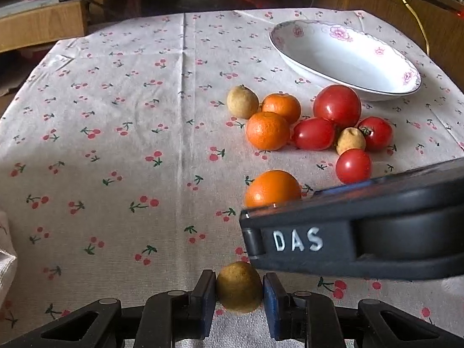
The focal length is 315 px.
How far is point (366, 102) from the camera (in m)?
0.308
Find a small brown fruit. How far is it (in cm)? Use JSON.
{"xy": [240, 287], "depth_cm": 13.8}
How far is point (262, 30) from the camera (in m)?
0.397
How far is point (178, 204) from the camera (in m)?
0.200
